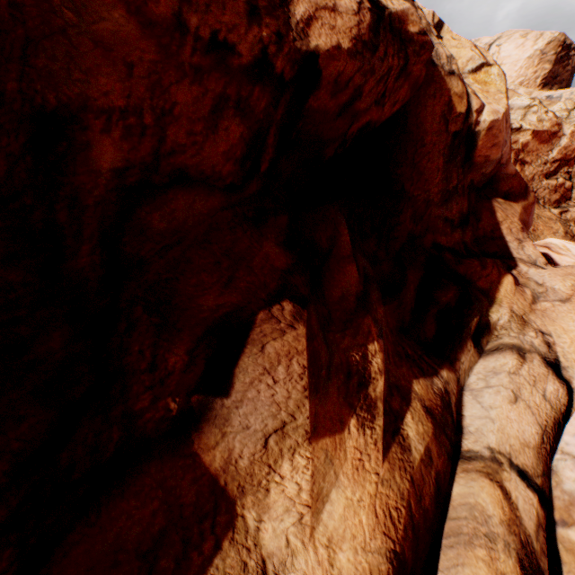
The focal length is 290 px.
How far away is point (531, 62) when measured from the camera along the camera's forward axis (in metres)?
73.4

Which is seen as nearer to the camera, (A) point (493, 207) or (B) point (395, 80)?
(B) point (395, 80)

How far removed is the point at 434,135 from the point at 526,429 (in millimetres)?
6432

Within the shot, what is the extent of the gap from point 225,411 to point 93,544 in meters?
1.36

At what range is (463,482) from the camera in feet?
13.4

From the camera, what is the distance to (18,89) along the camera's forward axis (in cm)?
221

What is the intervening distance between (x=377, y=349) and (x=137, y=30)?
13.6 feet

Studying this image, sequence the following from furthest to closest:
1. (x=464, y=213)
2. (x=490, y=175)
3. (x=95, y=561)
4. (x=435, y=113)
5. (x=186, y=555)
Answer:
(x=490, y=175) > (x=464, y=213) > (x=435, y=113) > (x=186, y=555) > (x=95, y=561)

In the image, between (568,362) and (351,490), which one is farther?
(568,362)

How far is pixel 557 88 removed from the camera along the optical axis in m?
74.9

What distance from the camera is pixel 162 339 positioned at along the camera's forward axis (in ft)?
9.35

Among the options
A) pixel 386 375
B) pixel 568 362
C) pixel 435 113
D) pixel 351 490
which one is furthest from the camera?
pixel 435 113

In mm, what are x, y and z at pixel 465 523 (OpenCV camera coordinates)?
(2255, 2982, 3635)

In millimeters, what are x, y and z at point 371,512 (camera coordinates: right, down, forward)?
(909, 2434, 3109)

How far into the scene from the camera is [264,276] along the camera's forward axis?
127 inches

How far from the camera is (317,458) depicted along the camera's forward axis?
3102 mm

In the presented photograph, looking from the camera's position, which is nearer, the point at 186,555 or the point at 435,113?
the point at 186,555

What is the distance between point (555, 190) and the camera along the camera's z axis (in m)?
20.2

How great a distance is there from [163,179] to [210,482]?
3039 mm

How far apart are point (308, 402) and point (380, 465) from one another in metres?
1.25

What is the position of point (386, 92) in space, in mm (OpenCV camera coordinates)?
(1531, -3013, 4434)

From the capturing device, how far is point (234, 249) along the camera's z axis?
3295 millimetres

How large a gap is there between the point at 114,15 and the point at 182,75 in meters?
0.59
